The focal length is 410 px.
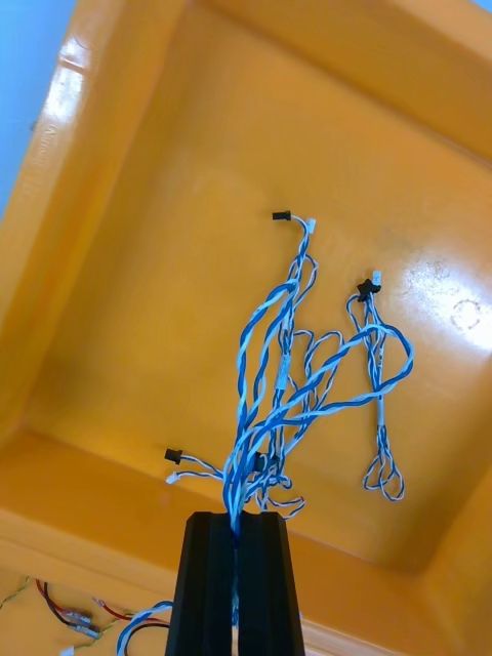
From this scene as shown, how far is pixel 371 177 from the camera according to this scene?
0.762ft

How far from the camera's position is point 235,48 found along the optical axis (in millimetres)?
216

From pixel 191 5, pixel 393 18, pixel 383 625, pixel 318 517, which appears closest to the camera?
pixel 393 18

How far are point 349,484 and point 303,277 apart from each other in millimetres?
144

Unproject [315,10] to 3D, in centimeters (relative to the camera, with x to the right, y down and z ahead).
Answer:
(3.5, -14.4, 18.2)

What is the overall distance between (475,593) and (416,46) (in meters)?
0.31

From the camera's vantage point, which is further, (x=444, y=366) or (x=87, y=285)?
(x=444, y=366)

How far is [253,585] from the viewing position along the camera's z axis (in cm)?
8.3

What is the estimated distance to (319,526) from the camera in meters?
0.28

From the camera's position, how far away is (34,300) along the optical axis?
19.7cm

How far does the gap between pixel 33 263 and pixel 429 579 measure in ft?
1.07

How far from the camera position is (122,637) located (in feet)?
0.93

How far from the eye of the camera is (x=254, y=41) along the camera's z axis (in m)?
0.21

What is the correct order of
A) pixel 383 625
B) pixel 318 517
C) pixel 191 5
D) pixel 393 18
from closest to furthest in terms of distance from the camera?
1. pixel 393 18
2. pixel 191 5
3. pixel 383 625
4. pixel 318 517

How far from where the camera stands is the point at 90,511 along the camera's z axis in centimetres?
21.9

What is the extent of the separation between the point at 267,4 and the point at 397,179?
4.43 inches

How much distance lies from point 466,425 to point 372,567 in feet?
0.40

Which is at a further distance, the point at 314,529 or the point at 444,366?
the point at 314,529

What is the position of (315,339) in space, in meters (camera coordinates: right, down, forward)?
(0.048, 0.007, 0.250)

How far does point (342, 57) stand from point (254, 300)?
0.14 m

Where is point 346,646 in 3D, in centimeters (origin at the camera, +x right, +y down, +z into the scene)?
(6.1, 17.7, 22.2)

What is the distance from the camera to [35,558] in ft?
0.66
